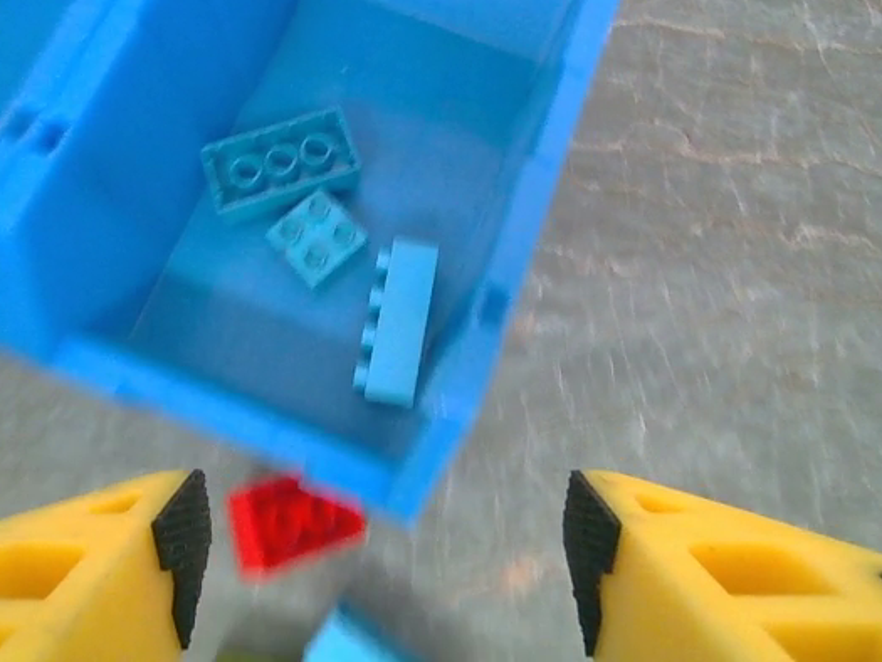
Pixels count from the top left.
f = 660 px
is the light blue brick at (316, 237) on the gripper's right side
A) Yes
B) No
B) No
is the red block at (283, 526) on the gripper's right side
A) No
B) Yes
A) No
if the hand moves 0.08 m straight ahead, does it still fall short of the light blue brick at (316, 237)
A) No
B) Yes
B) Yes
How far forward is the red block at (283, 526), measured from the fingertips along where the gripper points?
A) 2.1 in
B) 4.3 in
B) 4.3 in
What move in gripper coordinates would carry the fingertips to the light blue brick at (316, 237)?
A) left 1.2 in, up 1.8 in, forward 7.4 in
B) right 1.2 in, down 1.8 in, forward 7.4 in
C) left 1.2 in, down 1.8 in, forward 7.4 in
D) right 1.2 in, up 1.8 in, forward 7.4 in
C) left 1.2 in, down 1.8 in, forward 7.4 in
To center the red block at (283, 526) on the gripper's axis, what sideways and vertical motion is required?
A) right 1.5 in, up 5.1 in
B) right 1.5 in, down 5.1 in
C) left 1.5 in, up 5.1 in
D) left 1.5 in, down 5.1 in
D) left 1.5 in, down 5.1 in
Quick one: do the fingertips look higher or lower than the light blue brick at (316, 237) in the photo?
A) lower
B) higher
A) lower
